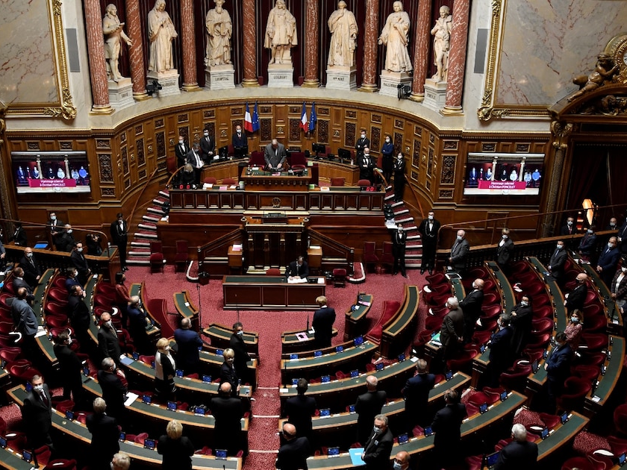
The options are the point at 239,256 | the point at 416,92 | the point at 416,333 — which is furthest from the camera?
the point at 416,92

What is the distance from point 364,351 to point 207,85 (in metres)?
14.7

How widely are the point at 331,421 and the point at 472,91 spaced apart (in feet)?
38.3

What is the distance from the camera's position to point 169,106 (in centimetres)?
2244

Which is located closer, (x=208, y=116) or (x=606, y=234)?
(x=606, y=234)

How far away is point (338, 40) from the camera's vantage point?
24.3m

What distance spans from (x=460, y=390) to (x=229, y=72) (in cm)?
1671

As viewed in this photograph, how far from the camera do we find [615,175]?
19644mm

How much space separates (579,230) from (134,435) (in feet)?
46.8

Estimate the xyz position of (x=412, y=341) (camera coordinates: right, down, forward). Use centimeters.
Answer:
(227, 245, 1520)

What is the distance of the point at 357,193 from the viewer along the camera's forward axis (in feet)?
64.3

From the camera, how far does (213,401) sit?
10096mm

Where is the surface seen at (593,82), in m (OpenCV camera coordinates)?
(7.51, -4.10, 17.96)

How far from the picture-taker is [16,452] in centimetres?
976

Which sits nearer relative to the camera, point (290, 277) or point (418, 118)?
point (290, 277)

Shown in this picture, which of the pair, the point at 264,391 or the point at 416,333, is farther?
the point at 416,333

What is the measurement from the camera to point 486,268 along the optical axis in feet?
54.8

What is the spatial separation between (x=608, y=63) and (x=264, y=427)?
1327 cm

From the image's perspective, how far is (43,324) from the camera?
44.7ft

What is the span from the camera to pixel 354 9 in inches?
959

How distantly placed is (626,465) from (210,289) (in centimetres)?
1138

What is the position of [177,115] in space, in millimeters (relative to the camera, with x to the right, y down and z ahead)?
(-4759, -4184, 22696)

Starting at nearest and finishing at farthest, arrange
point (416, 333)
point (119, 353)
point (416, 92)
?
1. point (119, 353)
2. point (416, 333)
3. point (416, 92)
